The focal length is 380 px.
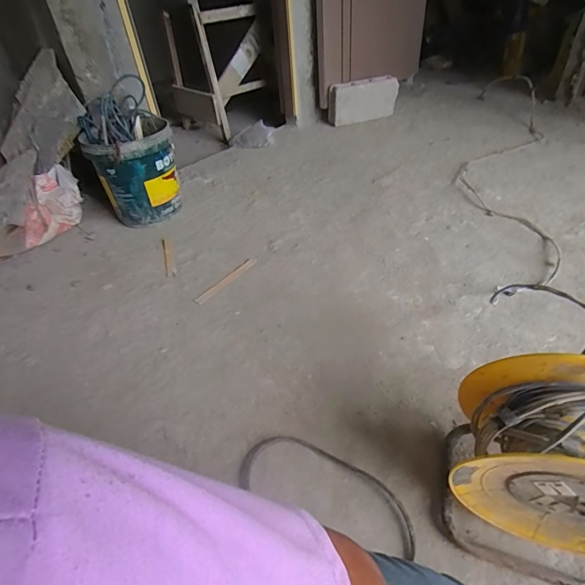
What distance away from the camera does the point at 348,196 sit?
1543 millimetres

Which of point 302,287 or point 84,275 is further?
point 84,275

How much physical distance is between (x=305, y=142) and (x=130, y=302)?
56.90 inches

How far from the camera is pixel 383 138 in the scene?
2.065m

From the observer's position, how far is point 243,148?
2090 millimetres

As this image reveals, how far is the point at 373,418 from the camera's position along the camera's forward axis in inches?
30.82

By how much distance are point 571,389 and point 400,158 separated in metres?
1.523

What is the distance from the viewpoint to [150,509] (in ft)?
0.465

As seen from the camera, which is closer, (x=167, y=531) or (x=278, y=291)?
(x=167, y=531)

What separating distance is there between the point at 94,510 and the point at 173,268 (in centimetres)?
117.8

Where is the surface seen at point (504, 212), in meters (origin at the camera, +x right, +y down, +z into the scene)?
(0.754, -0.284, 1.347)

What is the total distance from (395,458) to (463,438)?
13.5 cm

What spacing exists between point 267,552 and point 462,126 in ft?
7.730

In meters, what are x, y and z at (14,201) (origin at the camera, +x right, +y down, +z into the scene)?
(-1.048, -0.342, 1.428)

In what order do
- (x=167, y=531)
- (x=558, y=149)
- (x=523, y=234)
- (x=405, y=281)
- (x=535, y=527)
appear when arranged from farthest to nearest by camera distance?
(x=558, y=149)
(x=523, y=234)
(x=405, y=281)
(x=535, y=527)
(x=167, y=531)

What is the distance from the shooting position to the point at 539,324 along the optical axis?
930mm

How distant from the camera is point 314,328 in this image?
99.1cm

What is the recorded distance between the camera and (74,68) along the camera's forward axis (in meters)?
1.451

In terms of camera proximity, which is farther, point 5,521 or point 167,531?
point 167,531

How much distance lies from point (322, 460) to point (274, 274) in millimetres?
582

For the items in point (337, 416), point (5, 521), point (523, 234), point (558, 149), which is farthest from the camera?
point (558, 149)

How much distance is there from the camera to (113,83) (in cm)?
147.5

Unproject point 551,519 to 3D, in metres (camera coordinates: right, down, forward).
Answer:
(0.372, 0.326, 0.544)
